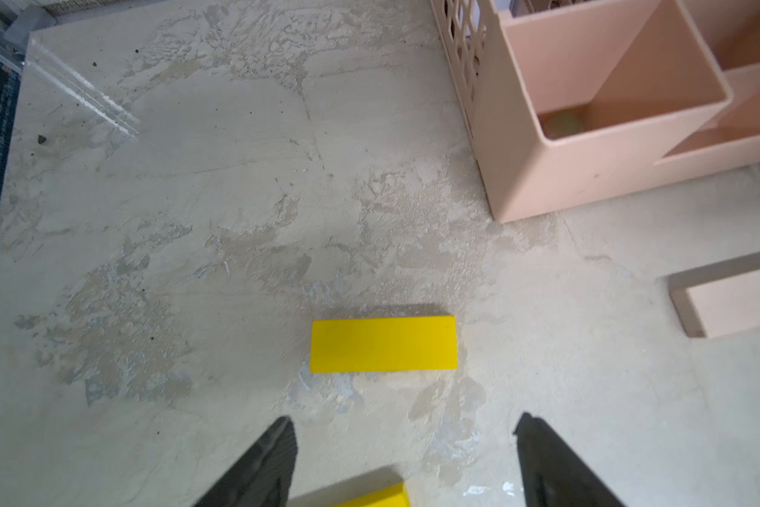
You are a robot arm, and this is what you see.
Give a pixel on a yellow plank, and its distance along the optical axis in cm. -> (383,343), 18.8 cm
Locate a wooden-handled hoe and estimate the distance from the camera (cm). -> not visible
